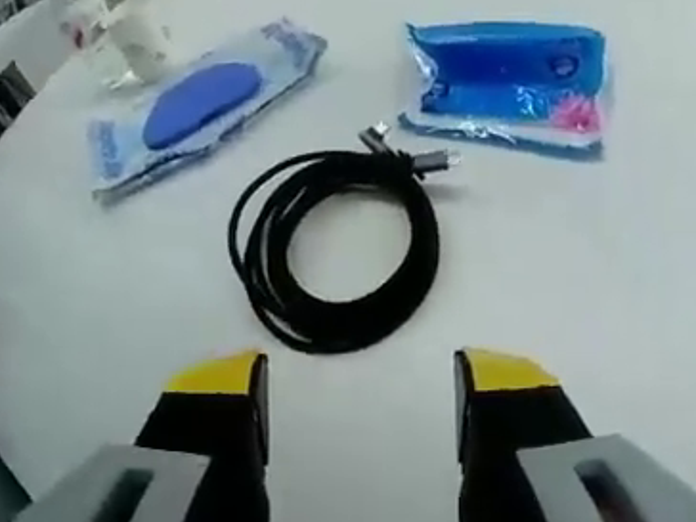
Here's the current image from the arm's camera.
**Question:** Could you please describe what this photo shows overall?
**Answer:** A black cable is coiled in a loop on a white surface, with two blue-toned plastic packs lying beyond it. The two jaws of a gripper reach in from the bottom edge, and a pale, partly blurry item sits near the top left corner.

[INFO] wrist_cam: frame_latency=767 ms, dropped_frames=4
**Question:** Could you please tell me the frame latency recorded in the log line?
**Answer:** 767 ms

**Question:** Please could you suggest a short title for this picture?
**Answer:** Tabletop Scene Before a Gripper

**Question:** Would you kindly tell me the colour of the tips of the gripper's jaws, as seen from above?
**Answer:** Yellow

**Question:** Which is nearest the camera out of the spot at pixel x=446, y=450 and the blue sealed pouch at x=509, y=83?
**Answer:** the spot at pixel x=446, y=450

